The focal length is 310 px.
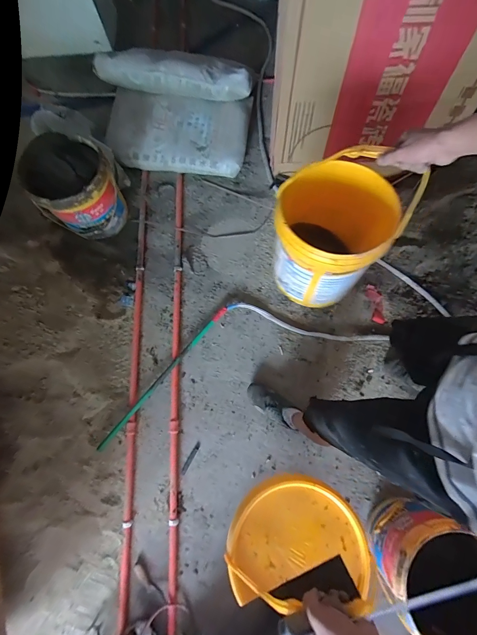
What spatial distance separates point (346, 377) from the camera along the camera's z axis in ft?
4.334

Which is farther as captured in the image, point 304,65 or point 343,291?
point 304,65

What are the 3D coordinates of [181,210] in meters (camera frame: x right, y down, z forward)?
(-0.282, -0.533, 1.568)

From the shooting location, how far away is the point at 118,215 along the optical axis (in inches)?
56.79

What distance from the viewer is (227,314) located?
1404mm

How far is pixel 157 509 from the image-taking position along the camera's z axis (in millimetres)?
1209

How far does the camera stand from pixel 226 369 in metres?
1.339

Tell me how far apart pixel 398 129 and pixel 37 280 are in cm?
168.4

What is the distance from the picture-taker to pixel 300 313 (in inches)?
54.45

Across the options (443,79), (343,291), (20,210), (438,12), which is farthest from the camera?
(20,210)

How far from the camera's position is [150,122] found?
152.9cm

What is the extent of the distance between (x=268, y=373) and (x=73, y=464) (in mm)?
838

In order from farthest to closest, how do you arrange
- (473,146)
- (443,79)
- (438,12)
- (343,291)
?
1. (443,79)
2. (438,12)
3. (343,291)
4. (473,146)

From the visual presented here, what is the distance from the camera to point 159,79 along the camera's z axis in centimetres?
141.4

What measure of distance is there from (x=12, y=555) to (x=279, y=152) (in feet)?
6.204

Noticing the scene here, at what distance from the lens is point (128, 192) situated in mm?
1553

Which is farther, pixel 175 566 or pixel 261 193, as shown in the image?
pixel 261 193

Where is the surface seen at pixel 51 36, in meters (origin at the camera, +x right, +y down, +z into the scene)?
(-0.992, -1.493, 1.668)

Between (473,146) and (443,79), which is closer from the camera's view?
(473,146)

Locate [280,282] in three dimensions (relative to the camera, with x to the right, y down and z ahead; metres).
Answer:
(0.143, -0.117, 1.063)

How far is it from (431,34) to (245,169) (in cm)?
85.9

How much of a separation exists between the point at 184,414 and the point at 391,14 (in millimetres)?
1561

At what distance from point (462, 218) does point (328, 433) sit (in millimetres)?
1168
